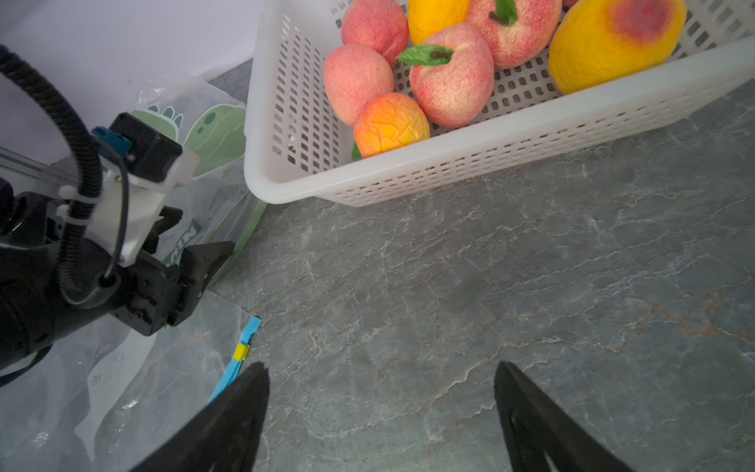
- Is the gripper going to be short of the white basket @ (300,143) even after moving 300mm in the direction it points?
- Nope
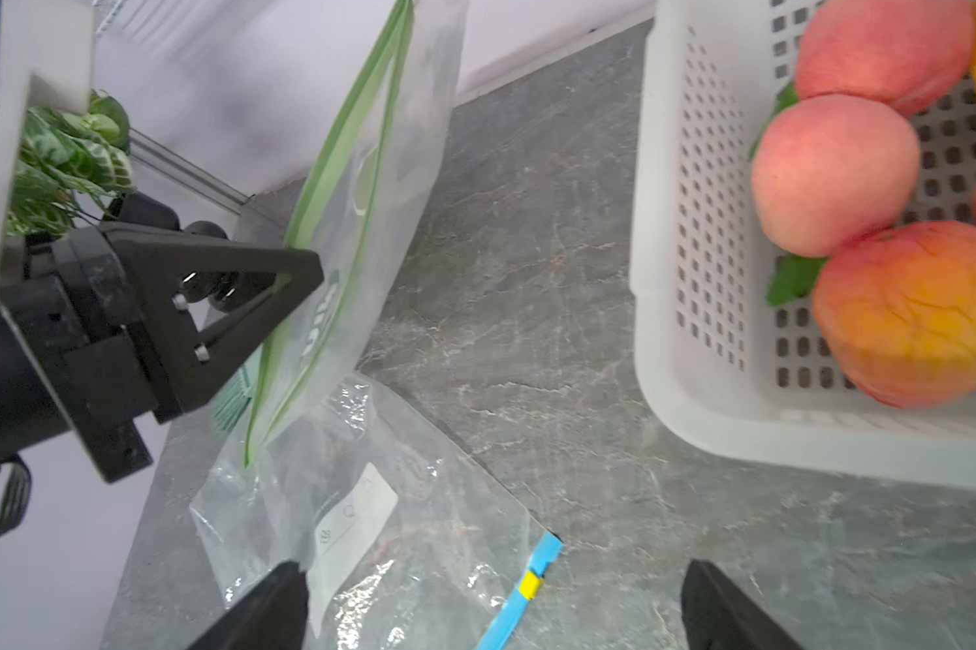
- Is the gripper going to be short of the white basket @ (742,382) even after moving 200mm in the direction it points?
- Nope
